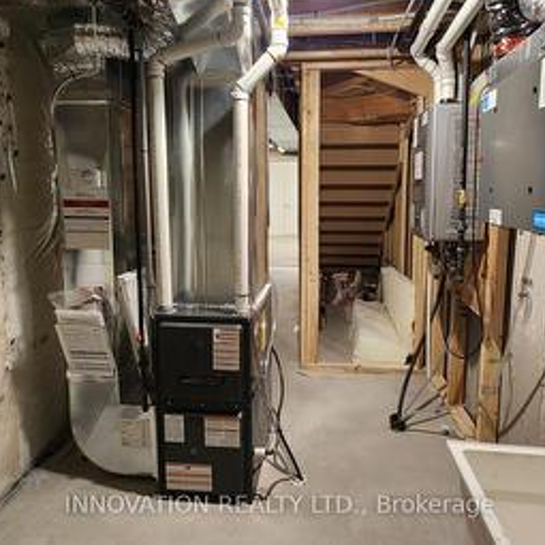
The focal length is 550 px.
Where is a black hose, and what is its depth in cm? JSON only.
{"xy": [413, 362], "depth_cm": 327.1}
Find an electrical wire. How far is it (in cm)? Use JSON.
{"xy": [278, 439], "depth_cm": 305.0}
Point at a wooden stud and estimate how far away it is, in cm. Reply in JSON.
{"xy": [308, 216], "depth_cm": 391.5}
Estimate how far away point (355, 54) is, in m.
3.677
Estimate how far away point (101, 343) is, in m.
2.527
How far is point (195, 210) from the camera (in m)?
2.748
